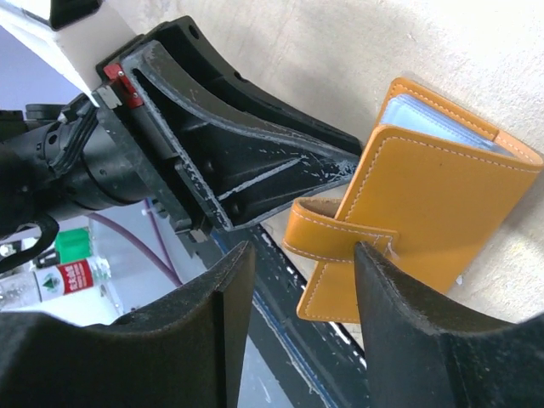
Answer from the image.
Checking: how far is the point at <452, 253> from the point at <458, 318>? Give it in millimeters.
95
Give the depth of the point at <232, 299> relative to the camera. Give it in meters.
0.11
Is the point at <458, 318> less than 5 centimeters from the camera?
no
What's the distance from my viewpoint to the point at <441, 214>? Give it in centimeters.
14
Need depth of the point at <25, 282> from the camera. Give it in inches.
30
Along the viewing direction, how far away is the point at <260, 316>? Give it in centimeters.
34
